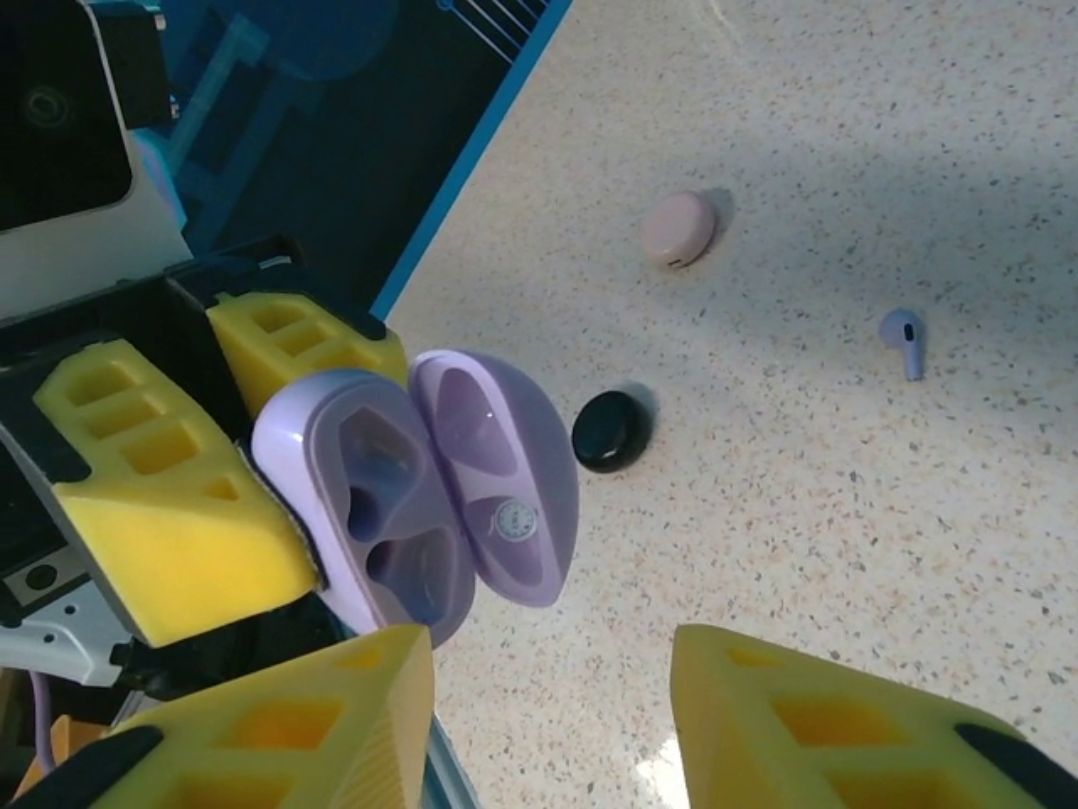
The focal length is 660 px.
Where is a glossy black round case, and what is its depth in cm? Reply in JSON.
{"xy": [610, 430], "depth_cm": 37.1}
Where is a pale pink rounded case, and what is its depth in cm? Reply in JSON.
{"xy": [683, 228], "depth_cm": 39.2}
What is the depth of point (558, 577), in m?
0.11
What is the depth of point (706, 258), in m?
0.40
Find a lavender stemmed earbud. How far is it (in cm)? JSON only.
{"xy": [905, 342], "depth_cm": 27.7}
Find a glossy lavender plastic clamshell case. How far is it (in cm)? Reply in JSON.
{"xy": [423, 508], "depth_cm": 10.5}
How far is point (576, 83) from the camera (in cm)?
59.5
